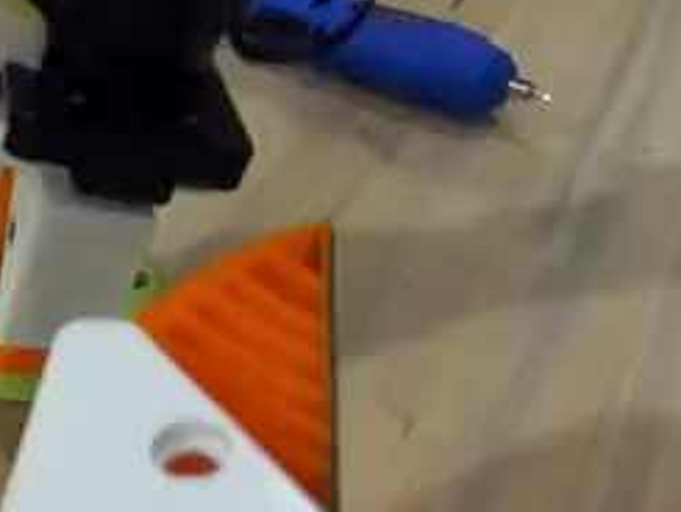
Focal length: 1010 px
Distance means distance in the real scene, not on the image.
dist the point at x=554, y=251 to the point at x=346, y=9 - 19 cm.
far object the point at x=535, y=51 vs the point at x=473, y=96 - The point at x=535, y=51.
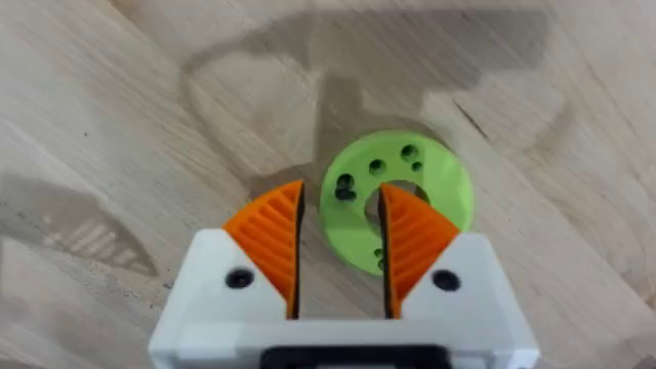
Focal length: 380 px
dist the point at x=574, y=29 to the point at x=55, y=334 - 38 cm.
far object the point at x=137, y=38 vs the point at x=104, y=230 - The point at x=104, y=230.
